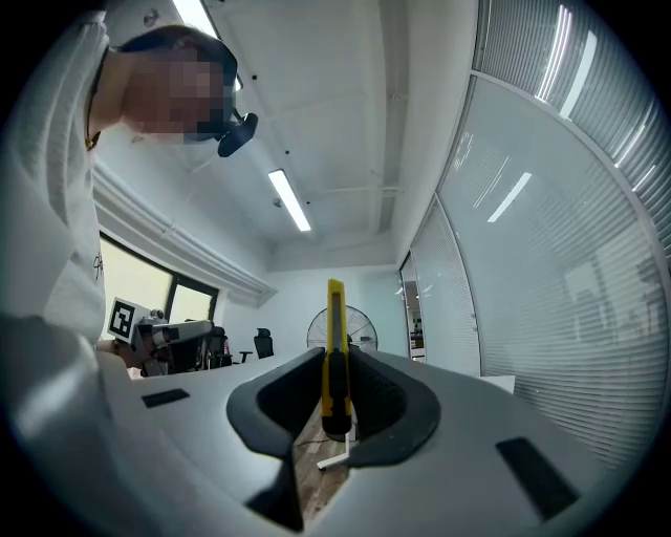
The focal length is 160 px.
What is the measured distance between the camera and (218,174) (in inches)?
80.59

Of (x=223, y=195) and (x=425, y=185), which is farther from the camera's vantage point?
(x=223, y=195)

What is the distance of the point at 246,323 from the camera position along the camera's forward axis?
296.2 centimetres

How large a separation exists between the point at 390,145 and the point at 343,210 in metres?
1.527

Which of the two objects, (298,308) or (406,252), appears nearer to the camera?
(406,252)

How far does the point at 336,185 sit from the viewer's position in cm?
258.0

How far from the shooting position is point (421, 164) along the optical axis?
1525 millimetres

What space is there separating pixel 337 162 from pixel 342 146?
0.270 m

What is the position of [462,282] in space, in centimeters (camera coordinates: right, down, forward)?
(101.9, 10.6, 108.5)

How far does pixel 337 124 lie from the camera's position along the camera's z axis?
1642mm

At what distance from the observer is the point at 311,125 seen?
1639 millimetres

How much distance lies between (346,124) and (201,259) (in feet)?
9.063

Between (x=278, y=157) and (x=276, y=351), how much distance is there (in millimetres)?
3526

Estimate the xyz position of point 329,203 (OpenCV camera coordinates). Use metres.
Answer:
(-0.146, -1.296, 2.984)

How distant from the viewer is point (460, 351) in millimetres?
1045

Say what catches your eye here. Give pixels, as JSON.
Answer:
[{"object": "yellow utility knife", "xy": [334, 357]}]

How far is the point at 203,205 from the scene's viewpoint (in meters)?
2.042

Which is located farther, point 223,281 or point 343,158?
point 223,281
